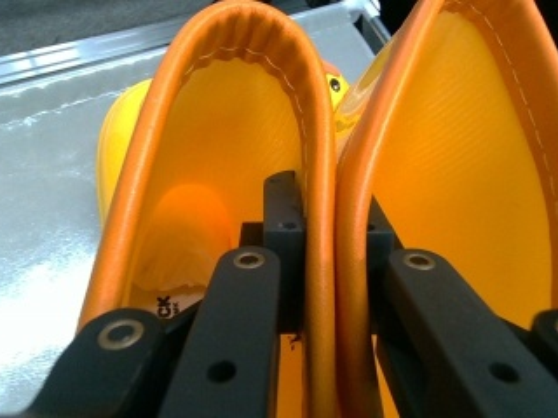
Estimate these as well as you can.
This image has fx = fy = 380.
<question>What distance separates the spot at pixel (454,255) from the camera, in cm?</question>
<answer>16.3 centimetres</answer>
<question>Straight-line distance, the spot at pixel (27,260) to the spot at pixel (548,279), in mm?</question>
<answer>280 millimetres</answer>
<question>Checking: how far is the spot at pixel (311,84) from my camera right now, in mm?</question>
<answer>102 millimetres</answer>
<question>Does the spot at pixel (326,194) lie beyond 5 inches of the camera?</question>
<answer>no</answer>
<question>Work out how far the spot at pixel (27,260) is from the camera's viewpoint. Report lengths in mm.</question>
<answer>237 millimetres</answer>
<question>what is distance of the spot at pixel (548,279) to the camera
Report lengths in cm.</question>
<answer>15.1 centimetres</answer>
